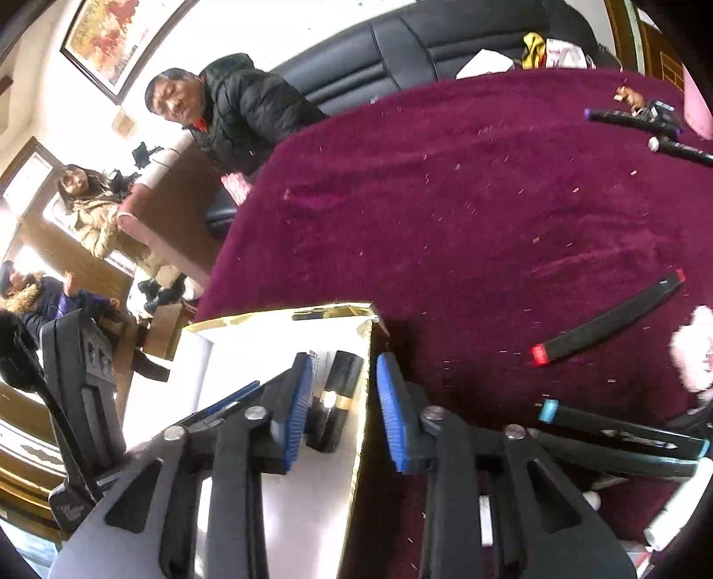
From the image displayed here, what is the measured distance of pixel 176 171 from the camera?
99.5cm

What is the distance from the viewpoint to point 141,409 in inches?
64.58

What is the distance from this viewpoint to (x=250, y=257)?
34.5 cm

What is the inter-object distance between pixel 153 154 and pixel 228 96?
0.712 meters

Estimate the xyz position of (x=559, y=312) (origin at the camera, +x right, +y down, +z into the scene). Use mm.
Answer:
(138, 13, 135)

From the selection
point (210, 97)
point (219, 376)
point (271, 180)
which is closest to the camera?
point (219, 376)

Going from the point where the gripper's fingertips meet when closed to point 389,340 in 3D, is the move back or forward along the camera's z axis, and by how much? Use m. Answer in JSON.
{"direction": "forward", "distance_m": 0.050}

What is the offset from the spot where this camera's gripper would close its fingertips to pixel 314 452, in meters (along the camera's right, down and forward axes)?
(-0.022, 0.079, 0.045)

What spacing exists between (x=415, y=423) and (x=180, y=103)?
898 millimetres

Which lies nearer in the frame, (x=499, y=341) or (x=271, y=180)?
(x=499, y=341)

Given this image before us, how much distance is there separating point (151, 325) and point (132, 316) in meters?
0.201

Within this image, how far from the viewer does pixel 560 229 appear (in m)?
0.154

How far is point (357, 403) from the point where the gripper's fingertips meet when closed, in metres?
0.063

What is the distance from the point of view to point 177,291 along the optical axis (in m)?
1.338

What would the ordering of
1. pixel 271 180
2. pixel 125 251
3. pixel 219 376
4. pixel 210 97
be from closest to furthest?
pixel 219 376, pixel 271 180, pixel 210 97, pixel 125 251

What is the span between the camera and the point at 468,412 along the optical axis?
5.60 inches

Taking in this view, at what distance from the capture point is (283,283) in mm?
284

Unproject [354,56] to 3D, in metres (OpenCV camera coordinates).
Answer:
(0.047, -0.991, 0.838)

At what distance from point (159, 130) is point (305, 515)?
227.5 cm

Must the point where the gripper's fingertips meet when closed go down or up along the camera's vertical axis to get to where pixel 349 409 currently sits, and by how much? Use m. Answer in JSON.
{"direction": "down", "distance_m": 0.044}

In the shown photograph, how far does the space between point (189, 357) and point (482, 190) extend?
0.341m

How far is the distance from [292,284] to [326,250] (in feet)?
0.160

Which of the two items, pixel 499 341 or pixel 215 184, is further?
pixel 215 184

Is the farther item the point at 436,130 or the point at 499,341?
the point at 436,130

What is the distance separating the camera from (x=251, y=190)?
17.74 inches

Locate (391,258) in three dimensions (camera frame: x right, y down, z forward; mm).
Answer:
(41, -28, 226)

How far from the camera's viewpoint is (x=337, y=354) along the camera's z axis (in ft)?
0.626
